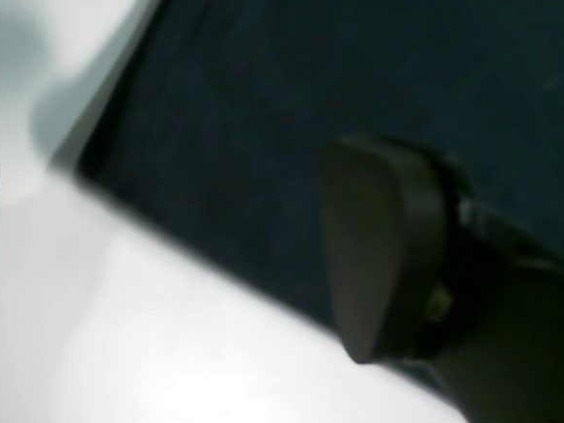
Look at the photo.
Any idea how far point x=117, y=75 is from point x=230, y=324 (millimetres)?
97 millimetres
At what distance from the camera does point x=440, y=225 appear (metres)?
0.078 metres
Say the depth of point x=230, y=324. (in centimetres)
19.2 centimetres
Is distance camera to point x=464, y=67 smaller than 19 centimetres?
no
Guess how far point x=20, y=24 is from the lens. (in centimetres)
15.5 centimetres
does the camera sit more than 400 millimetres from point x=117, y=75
no
